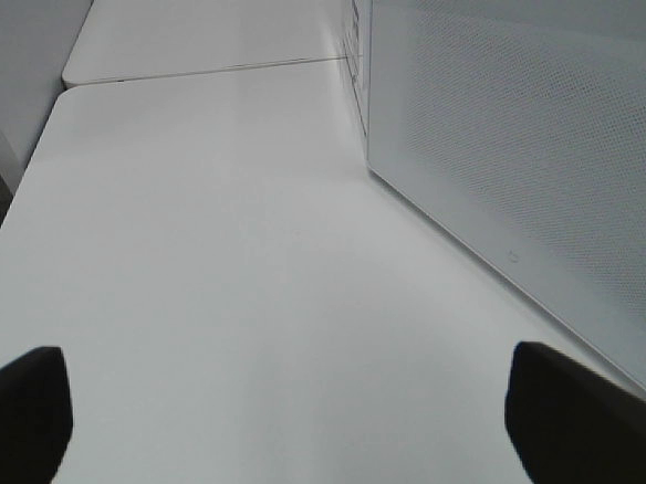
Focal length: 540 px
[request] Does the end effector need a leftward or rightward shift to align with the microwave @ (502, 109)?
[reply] right
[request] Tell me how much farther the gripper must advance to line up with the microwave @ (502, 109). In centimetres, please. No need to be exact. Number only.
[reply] 26
